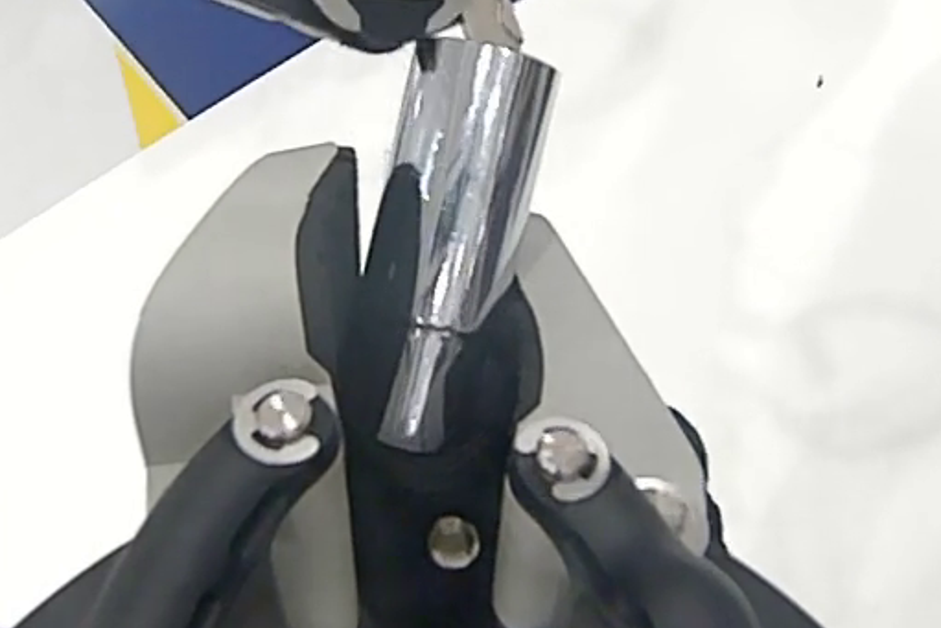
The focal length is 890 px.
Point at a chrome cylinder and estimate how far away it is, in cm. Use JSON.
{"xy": [470, 126], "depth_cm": 10.1}
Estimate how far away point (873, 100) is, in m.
0.397
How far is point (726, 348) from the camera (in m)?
0.358
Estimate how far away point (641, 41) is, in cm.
47.3
